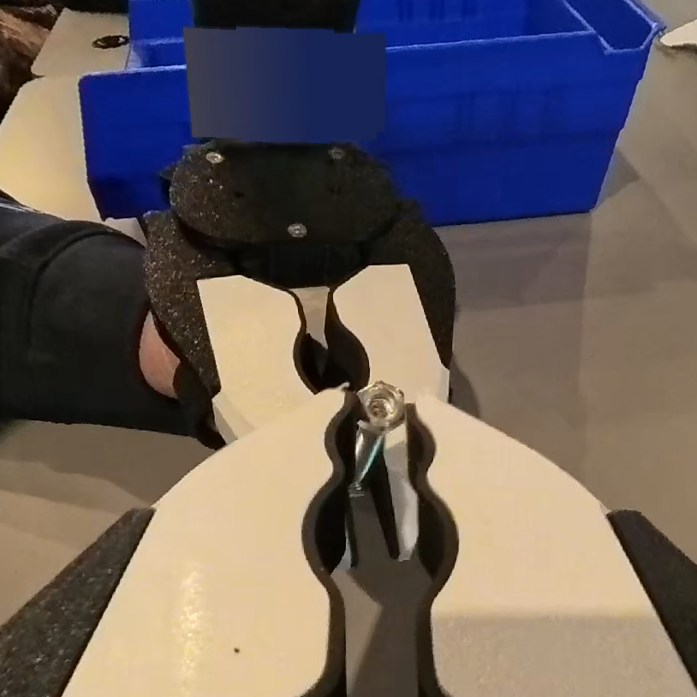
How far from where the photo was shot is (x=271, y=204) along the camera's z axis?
226 millimetres

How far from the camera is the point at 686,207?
427 millimetres

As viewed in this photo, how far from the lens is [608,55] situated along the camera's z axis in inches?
14.13

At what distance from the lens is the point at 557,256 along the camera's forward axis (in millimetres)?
396

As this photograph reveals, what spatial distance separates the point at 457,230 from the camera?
0.421m

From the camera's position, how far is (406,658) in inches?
8.60
